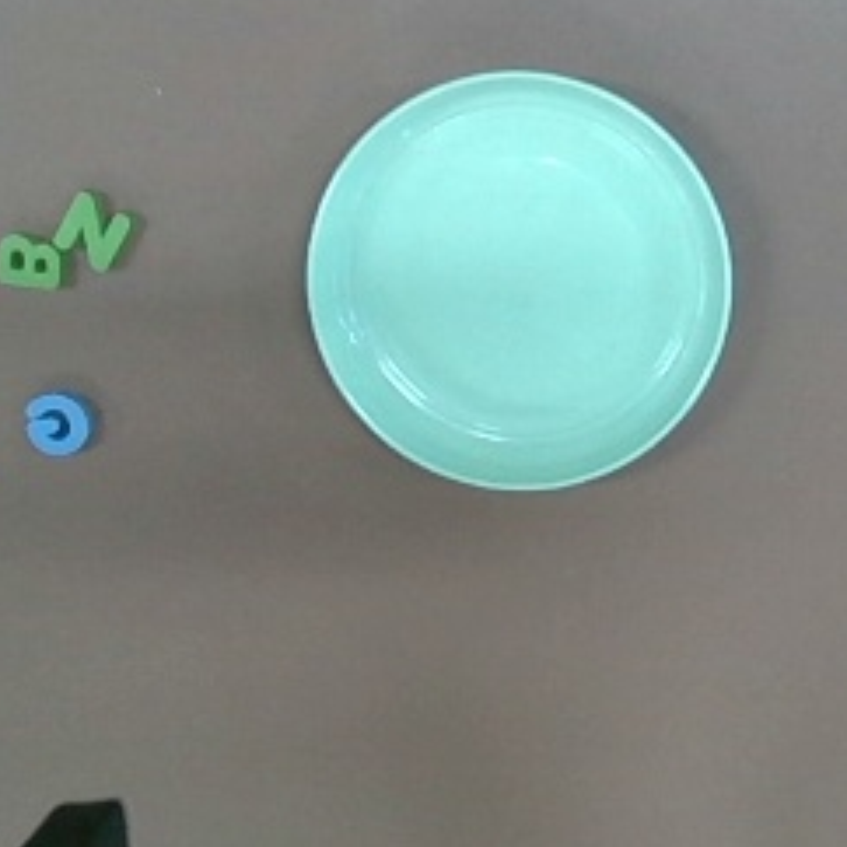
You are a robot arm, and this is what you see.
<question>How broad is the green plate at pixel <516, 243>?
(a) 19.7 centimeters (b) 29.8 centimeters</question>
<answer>a</answer>
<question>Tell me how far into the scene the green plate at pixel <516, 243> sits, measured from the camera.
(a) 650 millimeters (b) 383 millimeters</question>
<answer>a</answer>
